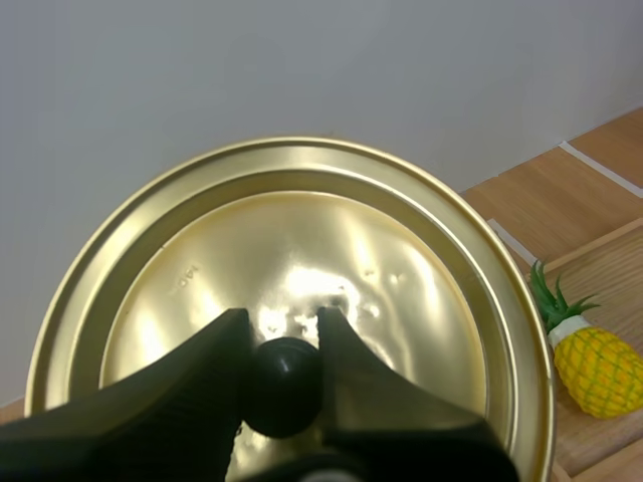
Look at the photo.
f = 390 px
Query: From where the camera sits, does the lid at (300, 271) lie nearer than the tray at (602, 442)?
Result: yes
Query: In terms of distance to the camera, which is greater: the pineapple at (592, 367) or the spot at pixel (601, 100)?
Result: the spot at pixel (601, 100)
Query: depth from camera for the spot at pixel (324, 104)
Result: 34.4 centimetres
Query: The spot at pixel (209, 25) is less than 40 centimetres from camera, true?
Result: yes
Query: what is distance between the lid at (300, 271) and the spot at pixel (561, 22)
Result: 41.5 centimetres
